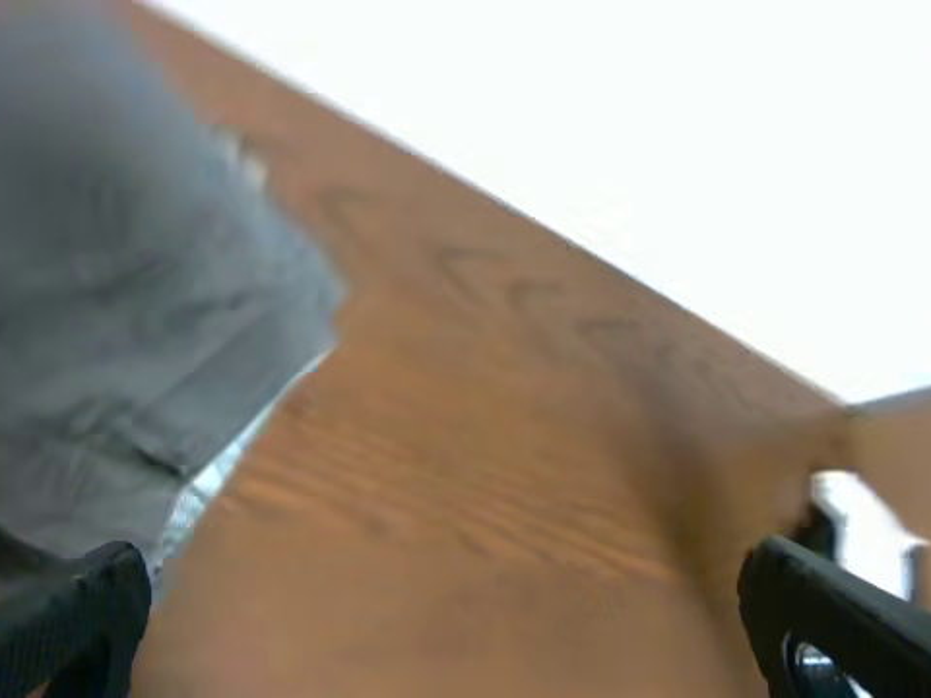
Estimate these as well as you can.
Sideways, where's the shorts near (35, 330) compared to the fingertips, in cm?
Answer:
left by 17.2
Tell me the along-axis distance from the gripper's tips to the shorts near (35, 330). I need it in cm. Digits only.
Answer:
16.8
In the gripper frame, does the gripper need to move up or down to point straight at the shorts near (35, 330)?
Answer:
down
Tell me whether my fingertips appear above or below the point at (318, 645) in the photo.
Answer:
above
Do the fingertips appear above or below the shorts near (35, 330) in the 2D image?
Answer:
below
